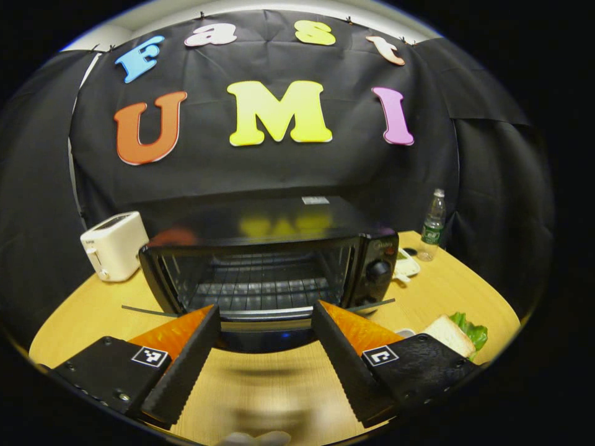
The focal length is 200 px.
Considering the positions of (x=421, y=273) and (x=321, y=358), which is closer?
(x=321, y=358)

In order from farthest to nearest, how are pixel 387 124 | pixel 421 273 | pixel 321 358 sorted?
pixel 387 124 → pixel 421 273 → pixel 321 358

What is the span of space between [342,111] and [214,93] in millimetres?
429

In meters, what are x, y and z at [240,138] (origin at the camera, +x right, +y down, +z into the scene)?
(-0.162, -0.289, 0.522)

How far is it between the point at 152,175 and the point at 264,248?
55.6cm

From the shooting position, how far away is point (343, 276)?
23.3 cm

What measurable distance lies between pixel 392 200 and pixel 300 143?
0.406 metres

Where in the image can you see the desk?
[282,383]

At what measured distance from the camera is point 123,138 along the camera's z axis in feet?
1.372

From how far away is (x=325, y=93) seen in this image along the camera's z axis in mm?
534

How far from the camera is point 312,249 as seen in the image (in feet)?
0.652

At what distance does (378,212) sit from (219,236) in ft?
2.024

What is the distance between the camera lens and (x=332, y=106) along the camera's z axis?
55.1 cm

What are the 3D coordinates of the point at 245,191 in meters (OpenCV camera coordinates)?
(-0.153, -0.106, 0.564)

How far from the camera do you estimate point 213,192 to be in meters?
0.545

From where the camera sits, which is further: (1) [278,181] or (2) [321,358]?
(1) [278,181]

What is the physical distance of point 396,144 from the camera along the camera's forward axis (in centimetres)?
61.1

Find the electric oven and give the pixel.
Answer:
(271, 273)

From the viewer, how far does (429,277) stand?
0.370 m
